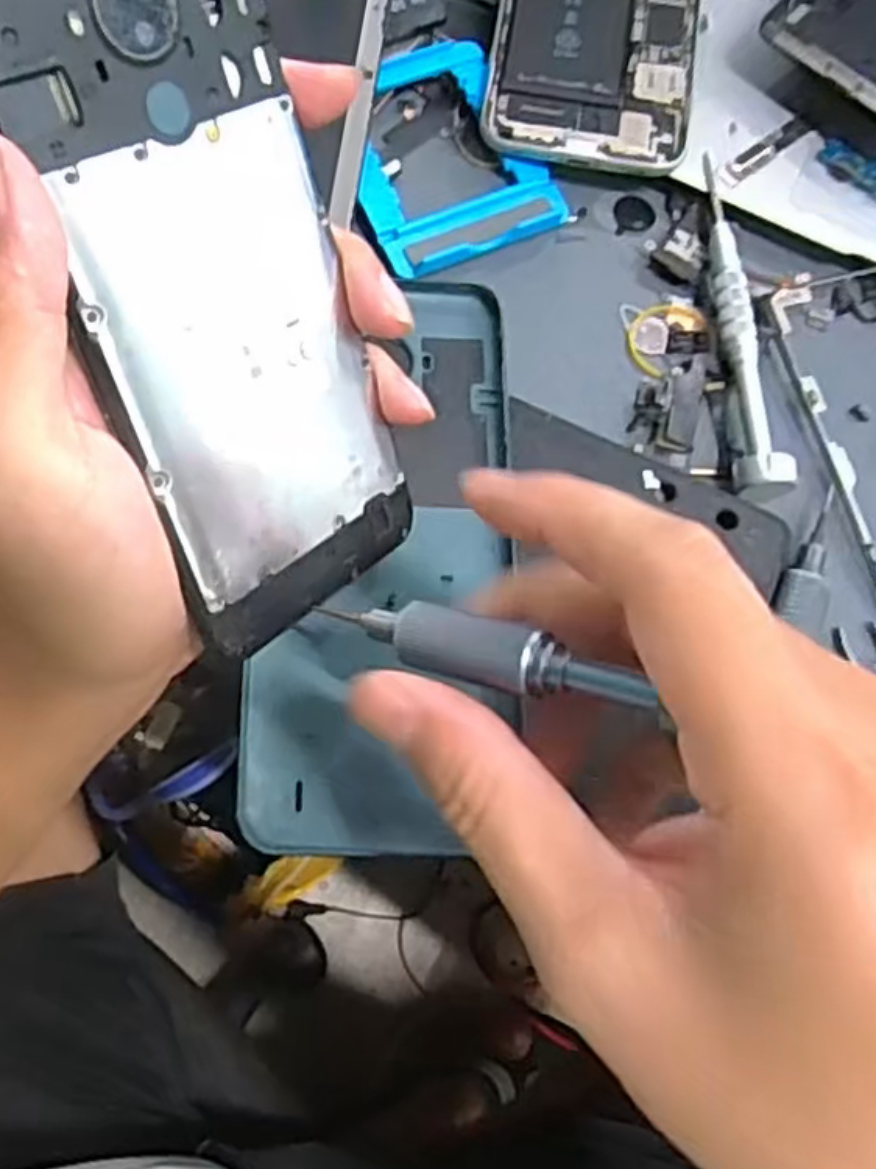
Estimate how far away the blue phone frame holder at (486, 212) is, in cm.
34.5
